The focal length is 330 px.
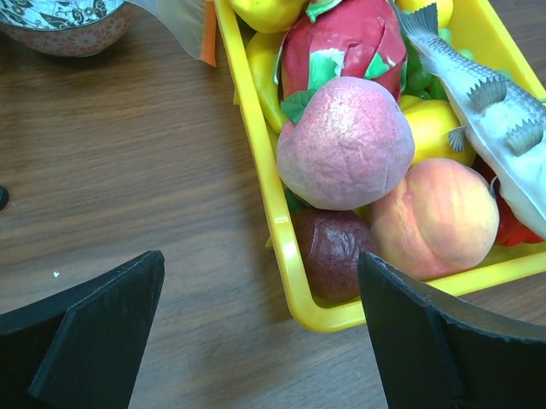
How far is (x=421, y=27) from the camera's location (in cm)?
25.2

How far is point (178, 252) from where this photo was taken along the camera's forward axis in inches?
9.14

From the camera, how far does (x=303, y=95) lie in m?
0.19

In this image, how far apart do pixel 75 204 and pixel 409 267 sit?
23.0 centimetres

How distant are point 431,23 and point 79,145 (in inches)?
11.28

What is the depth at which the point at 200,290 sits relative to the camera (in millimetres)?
225

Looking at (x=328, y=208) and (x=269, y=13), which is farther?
(x=269, y=13)

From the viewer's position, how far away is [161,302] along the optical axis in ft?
0.72

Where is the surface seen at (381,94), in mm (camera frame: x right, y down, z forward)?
(52, -57, 166)

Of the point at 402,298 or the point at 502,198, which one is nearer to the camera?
the point at 402,298

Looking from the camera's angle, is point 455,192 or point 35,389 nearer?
point 35,389

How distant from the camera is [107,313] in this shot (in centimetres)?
9.7

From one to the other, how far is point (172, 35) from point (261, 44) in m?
0.10

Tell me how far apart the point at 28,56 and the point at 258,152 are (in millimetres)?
227

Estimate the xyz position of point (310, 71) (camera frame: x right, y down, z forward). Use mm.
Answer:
(21, -88, 214)

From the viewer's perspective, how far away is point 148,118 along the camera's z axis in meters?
0.27

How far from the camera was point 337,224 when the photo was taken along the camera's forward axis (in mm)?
198

